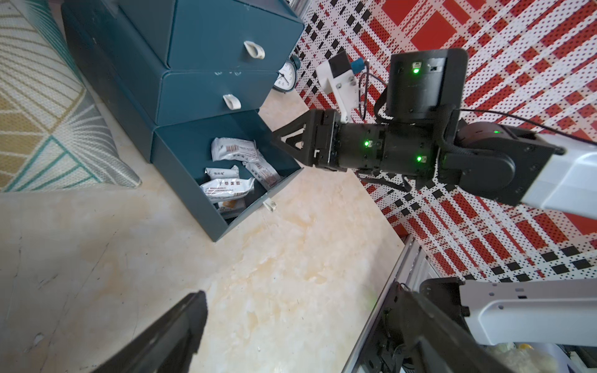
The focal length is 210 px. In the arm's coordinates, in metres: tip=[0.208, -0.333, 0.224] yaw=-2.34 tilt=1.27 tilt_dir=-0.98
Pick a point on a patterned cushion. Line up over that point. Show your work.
Patterned cushion: pixel (57, 143)
Spot straight below the gripper: (191, 351)
Gap right in the picture ≈ -0.160 m
Gap up in the picture ≈ 0.106 m
Picture right, in the arm's axes = (cos(yaw), sin(yaw)) = (cos(-2.34), sin(-2.34)) = (-0.696, -0.718)
Picture up, in the arm's axes = (-sin(yaw), cos(yaw)) = (0.718, -0.696)
Move = gap right · picture right + gap up · picture up = -0.160 · (-0.696, -0.718) + 0.106 · (0.718, -0.696) = (0.187, 0.041) m
Goal = tip + move = (0.208, -0.333) + (0.187, 0.041) = (0.395, -0.292) m
Length of the move = √(0.187² + 0.041²) = 0.191 m
Lined up before the move (within 0.02 m)? 0.191 ≥ 0.02, so no
